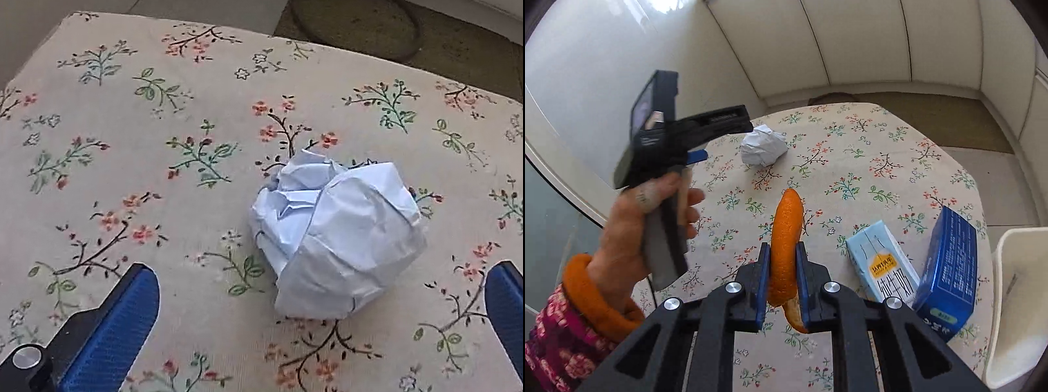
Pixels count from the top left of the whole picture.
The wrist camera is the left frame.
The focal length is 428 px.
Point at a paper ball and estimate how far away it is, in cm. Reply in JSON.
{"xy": [339, 239], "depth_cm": 15.8}
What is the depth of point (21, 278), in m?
0.171
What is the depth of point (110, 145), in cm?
22.5
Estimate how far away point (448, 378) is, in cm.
19.5
